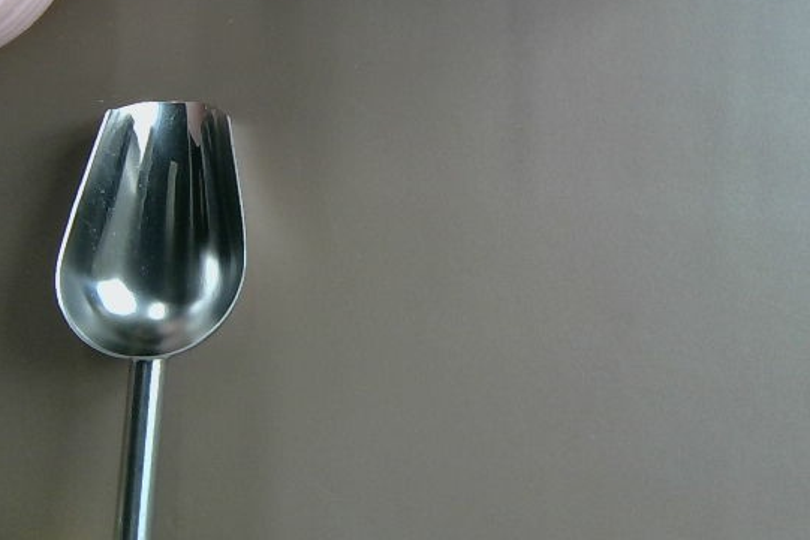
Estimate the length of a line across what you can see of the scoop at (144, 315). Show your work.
True size ≈ 8.3 cm
Opposite edges: (54, 286), (208, 337)
Apparent size = sqrt((208 - 54)^2 + (337 - 286)^2) = 162 px
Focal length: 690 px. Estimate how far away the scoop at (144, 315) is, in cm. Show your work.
Distance from the camera = focal length * true size / apparent size = 690 * 8.3 / 162 = 35.4 cm
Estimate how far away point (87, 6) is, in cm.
41.6
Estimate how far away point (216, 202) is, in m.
0.390
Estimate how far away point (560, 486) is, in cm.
40.1
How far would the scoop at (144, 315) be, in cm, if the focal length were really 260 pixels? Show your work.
Distance from the camera = focal length * true size / apparent size = 260 * 8.3 / 162 = 13.3 cm
